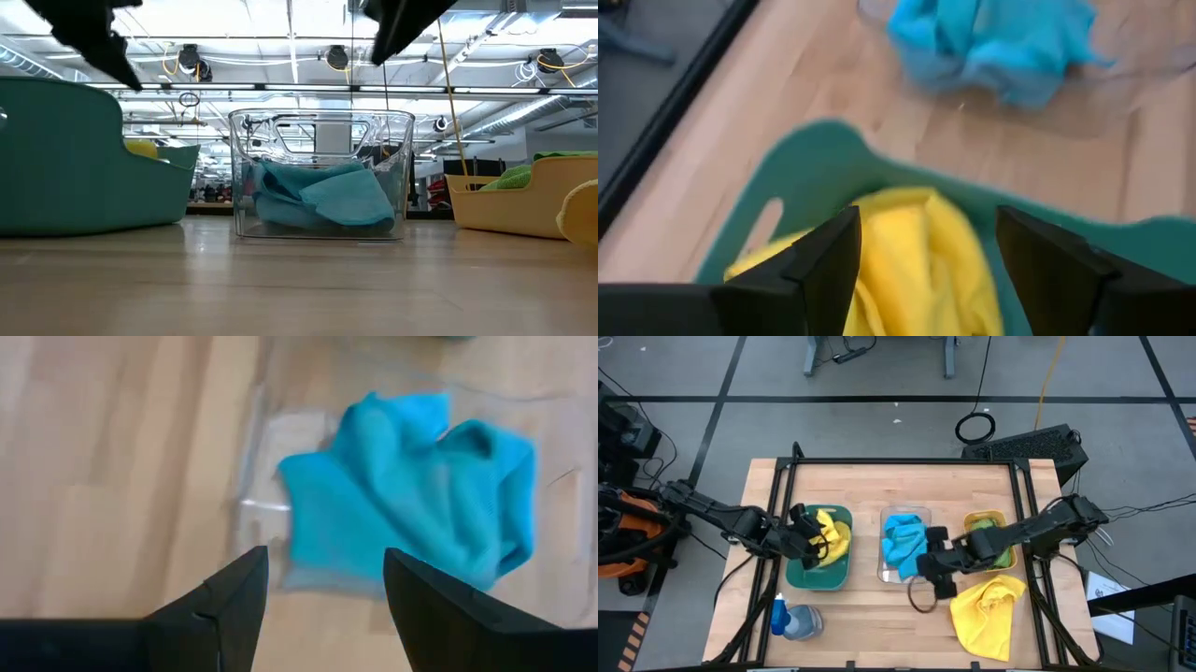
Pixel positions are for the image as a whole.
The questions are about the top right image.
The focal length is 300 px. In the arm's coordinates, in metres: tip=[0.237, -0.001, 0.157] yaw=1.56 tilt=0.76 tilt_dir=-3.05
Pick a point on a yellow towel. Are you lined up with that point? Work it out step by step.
Yellow towel: pixel (906, 252)
Where the gripper would land if it went straight down: (931, 258)
Error right in the image ~ -0.015 m
Error up in the image ~ 0.003 m
Image right, in the arm's axes = (cos(yaw), sin(yaw)) = (cos(1.56), sin(1.56)) = (0.011, 1.000)
Image up, in the arm's axes = (-sin(yaw), cos(yaw)) = (-1.000, 0.011)
Move = error right * image right + error up * image up = -0.015 * (0.011, 1.000) + 0.003 * (-1.000, 0.011) = (-0.003, -0.015) m
Goal = tip + move = (0.237, -0.001) + (-0.003, -0.015) = (0.234, -0.016) m
Length of the move = sqrt((-0.003)**2 + (-0.015)**2) = 0.015 m
Lined up (within 0.02 m)? 0.015 < 0.02, so yes
